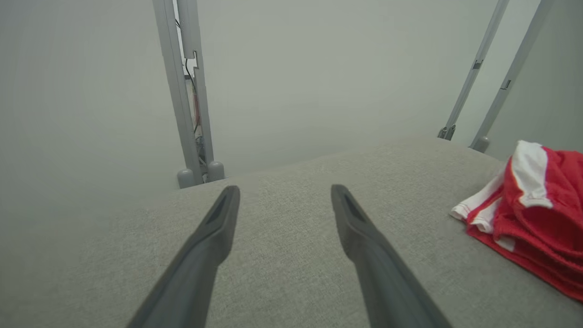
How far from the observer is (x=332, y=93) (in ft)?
2.21

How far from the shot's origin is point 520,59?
30.70 inches

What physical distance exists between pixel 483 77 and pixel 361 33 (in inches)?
25.07

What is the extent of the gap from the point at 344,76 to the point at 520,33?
0.67m

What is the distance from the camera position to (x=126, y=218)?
0.26 metres

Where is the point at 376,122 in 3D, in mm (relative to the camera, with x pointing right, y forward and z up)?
(294, 814, 146)

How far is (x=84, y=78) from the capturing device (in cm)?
39.8

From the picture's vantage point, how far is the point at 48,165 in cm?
42.8

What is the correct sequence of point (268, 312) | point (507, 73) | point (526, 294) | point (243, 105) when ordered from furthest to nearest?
point (507, 73) > point (243, 105) > point (526, 294) > point (268, 312)

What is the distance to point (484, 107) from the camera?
91.6cm

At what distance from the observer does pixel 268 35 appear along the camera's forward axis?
523mm

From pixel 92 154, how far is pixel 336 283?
1.759 ft

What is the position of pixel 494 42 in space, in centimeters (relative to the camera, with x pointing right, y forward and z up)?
(75.5, 84.7, 45.3)

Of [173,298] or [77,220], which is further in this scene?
[77,220]

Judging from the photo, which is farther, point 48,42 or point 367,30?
point 367,30

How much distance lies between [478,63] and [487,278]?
39.87 inches

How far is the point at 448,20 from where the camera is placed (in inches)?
28.78

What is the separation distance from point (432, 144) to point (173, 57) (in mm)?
570

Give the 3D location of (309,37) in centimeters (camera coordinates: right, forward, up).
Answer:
(4.2, 56.5, 30.5)

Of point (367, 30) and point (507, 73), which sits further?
point (507, 73)

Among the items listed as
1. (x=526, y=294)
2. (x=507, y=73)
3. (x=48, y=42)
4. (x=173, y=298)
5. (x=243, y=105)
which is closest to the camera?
(x=173, y=298)

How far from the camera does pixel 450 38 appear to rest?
0.77 metres

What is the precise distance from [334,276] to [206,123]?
47.6 cm
